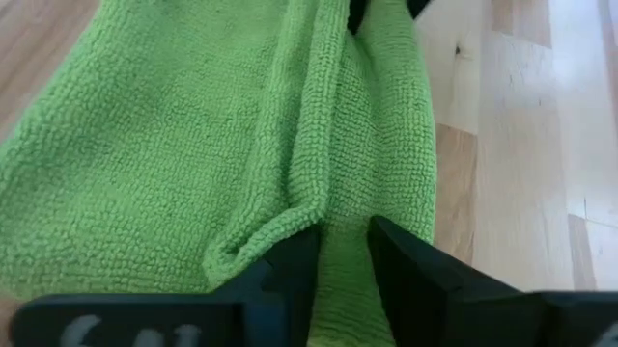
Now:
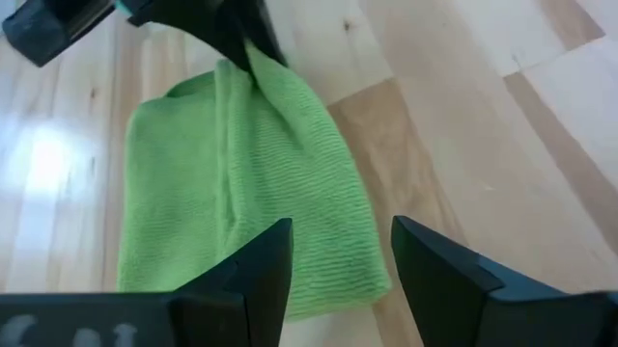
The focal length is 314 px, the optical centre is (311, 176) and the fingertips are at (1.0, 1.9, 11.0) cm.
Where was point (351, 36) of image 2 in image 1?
[458, 62]
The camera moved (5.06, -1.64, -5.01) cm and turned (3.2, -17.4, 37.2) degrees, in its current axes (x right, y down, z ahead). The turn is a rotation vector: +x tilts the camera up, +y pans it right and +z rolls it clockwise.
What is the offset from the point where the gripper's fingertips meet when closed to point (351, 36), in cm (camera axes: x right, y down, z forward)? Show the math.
Match in image 1: (458, 62)
Lens distortion: small
Without the rotation = (458, 62) rotated by (-3.2, 17.4, -37.2) degrees = (466, -42)
Disparity in x = 466 - 351 = 115 px
Pixels from centre = 466 - 311 = 155 px
Depth = (focal length * move right - pixels from centre * move ahead) / disparity = (314 * 5.06 - 155 * (-5.01)) / 115 = (1588.84 - (-776.55)) / 115 = 2365.39 / 115 = 20.6 cm
Right of the camera = (x - centre x) * depth / focal length = (351 - 311) * 20.6 / 314 = 2.6 cm
Down from the camera = (y - centre y) * depth / focal length = (36 - 176) * 20.6 / 314 = -9.2 cm
Offset = (right, down, depth) - fingertips = (2.6, -9.2, 20.6) - (1.0, 1.9, 11.0) = (1.6, -11.1, 9.6) cm
Between the fingers? no
